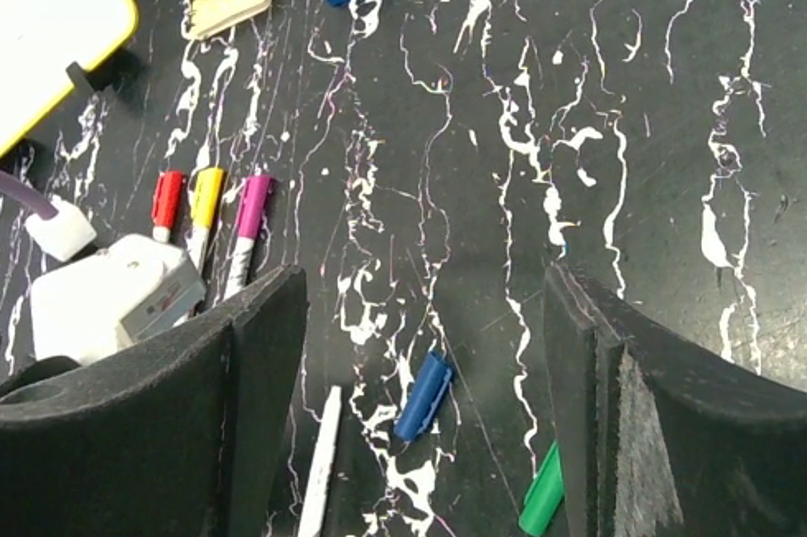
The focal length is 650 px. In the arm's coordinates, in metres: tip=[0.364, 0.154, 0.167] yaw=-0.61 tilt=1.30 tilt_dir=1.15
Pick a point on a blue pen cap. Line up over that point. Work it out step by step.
Blue pen cap: at (433, 378)
Spot straight below the gripper: (630, 353)
Gap right in the image: about -0.090 m
Gap up in the image: about -0.006 m
Image right, in the arm's axes = (cos(yaw), sin(yaw)) = (cos(-0.61), sin(-0.61)) = (0.820, -0.573)
Image up, in the arm's axes = (-sin(yaw), cos(yaw)) = (0.573, 0.820)
Move = gap right * image right + gap up * image up = -0.090 * (0.820, -0.573) + (-0.006) * (0.573, 0.820) = (-0.077, 0.047) m
Target = tip + move = (0.364, 0.154) + (-0.077, 0.047) = (0.287, 0.201) m
Length of the move = sqrt((-0.077)^2 + 0.047^2) = 0.090 m
Lined up before the move (within 0.02 m)? 0.090 >= 0.02, so no
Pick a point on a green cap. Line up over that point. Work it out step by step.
Green cap: at (544, 498)
Spot straight below the gripper: (630, 353)
Gap right in the image: about -0.038 m
Gap up in the image: about -0.056 m
Image right, in the arm's axes = (cos(yaw), sin(yaw)) = (cos(-0.61), sin(-0.61)) = (0.820, -0.573)
Image up, in the arm's axes = (-sin(yaw), cos(yaw)) = (0.573, 0.820)
Move = gap right * image right + gap up * image up = -0.038 * (0.820, -0.573) + (-0.056) * (0.573, 0.820) = (-0.063, -0.024) m
Target = tip + move = (0.364, 0.154) + (-0.063, -0.024) = (0.301, 0.130) m
Length of the move = sqrt((-0.063)^2 + (-0.024)^2) = 0.067 m
Lined up before the move (within 0.02 m)? 0.067 >= 0.02, so no
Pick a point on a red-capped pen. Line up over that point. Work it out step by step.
Red-capped pen: at (170, 182)
Spot straight below the gripper: (630, 353)
Gap right in the image: about -0.310 m
Gap up in the image: about 0.141 m
Image right, in the arm's axes = (cos(yaw), sin(yaw)) = (cos(-0.61), sin(-0.61)) = (0.820, -0.573)
Image up, in the arm's axes = (-sin(yaw), cos(yaw)) = (0.573, 0.820)
Move = gap right * image right + gap up * image up = -0.310 * (0.820, -0.573) + 0.141 * (0.573, 0.820) = (-0.173, 0.293) m
Target = tip + move = (0.364, 0.154) + (-0.173, 0.293) = (0.191, 0.447) m
Length of the move = sqrt((-0.173)^2 + 0.293^2) = 0.340 m
Lined up before the move (within 0.02 m)? 0.340 >= 0.02, so no
